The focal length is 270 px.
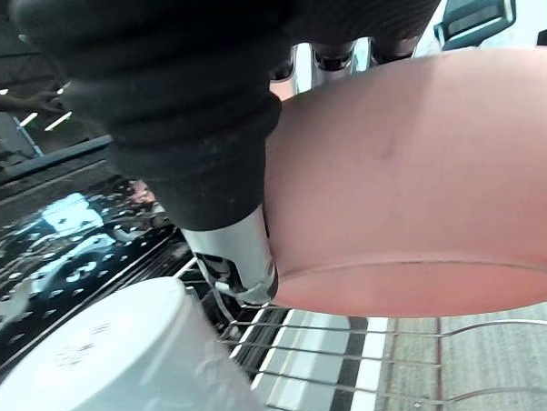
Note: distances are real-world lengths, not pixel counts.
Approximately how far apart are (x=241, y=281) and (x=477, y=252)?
0.199ft

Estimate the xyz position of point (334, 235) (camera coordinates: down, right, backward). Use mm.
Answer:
(8, 16, -74)

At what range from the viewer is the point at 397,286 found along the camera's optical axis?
5.93 inches

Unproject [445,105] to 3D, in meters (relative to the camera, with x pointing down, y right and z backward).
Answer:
(-0.021, 0.037, -0.060)

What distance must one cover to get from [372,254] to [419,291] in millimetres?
102

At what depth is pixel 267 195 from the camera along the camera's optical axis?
0.256ft

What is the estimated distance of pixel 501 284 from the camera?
0.409 ft

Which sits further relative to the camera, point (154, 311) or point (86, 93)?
point (154, 311)

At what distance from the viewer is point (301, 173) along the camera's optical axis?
7.3 cm

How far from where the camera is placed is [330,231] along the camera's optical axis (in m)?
0.074

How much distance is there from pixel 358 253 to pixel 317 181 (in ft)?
0.073

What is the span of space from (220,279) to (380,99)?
0.064 m

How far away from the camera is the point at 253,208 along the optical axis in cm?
7.3

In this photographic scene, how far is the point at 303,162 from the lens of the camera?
7.2 cm

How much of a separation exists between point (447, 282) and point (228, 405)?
0.124m

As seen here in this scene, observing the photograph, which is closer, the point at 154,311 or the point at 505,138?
the point at 505,138

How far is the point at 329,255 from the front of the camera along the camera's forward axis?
0.252ft

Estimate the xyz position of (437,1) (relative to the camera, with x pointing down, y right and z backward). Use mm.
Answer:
(-51, 41, -71)

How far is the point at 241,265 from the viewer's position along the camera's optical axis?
0.258 ft
